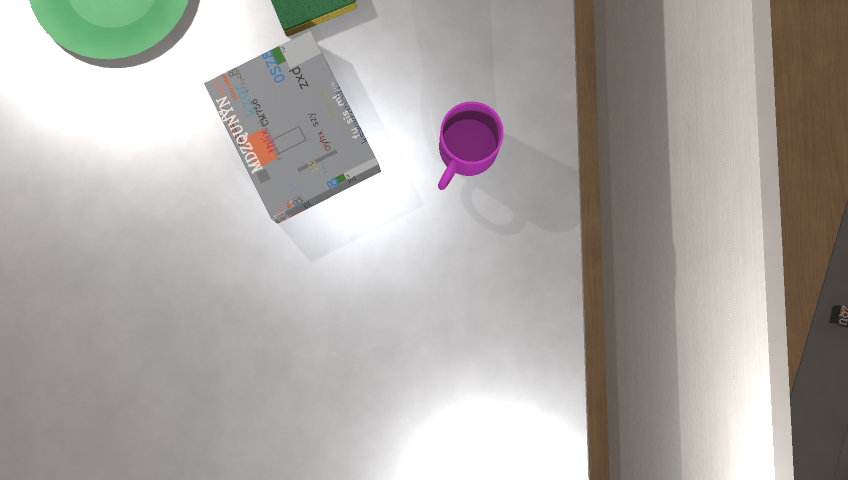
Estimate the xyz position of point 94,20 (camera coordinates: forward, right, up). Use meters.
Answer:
(1.378, -0.449, 0.299)

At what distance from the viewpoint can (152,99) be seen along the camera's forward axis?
1372 millimetres

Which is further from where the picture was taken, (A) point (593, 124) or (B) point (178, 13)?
(A) point (593, 124)

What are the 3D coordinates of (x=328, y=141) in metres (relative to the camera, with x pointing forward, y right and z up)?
(1.305, -0.123, 0.127)

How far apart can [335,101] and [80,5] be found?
388 mm

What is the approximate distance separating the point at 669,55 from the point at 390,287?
21.22 inches

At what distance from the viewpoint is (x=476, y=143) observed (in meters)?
1.36

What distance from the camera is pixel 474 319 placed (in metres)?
1.34

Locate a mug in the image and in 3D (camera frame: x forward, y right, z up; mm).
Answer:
(469, 140), at (1363, 61, 134)

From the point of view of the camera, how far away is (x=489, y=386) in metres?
1.34

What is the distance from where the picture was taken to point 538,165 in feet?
4.47

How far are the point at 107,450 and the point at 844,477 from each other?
3.946 ft

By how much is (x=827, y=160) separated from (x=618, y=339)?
1.995 feet

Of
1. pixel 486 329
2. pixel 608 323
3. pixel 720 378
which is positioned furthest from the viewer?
pixel 608 323

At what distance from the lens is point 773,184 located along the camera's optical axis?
109.1cm

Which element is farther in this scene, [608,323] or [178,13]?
[608,323]

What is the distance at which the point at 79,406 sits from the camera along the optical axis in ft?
4.37

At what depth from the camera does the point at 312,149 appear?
51.34 inches
